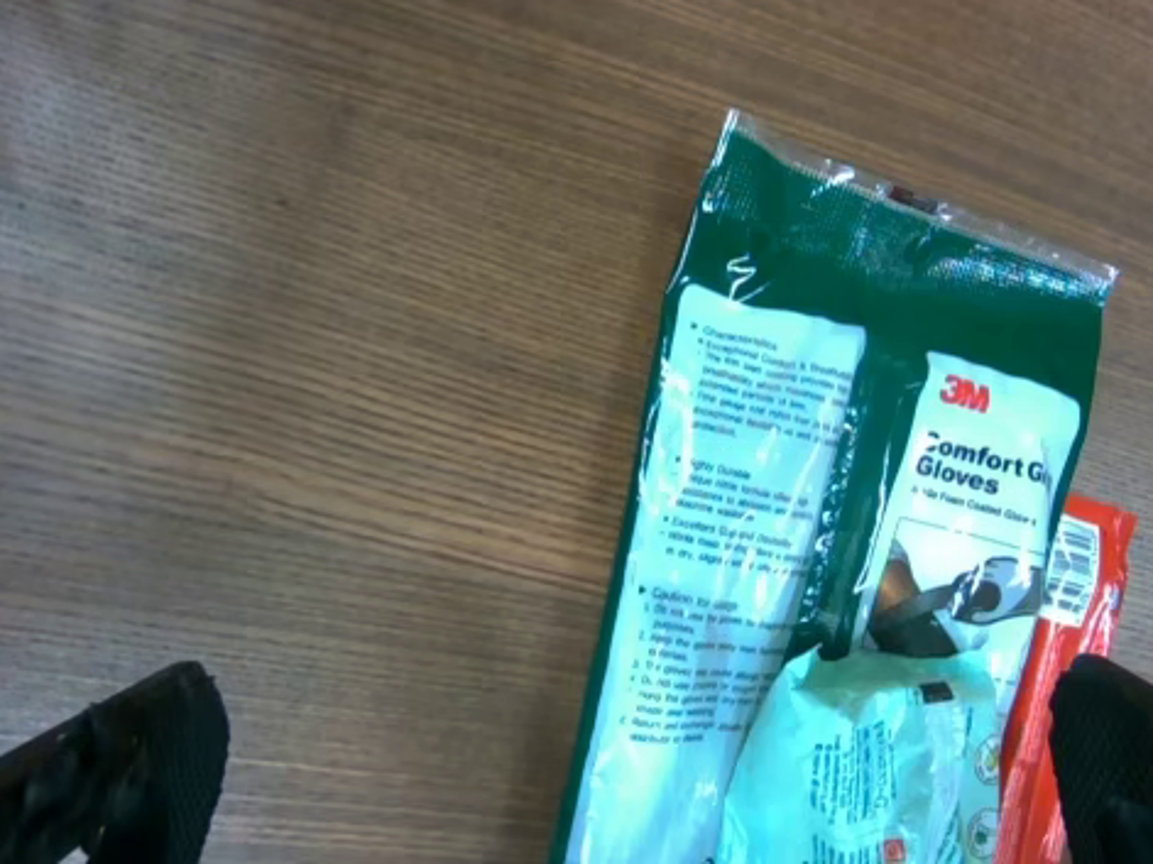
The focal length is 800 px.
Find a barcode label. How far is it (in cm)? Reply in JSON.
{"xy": [1075, 544], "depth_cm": 23.8}
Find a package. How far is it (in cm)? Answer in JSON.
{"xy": [875, 365], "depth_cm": 21.2}
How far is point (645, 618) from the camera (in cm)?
19.5
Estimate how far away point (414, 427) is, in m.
0.195
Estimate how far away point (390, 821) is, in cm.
19.6
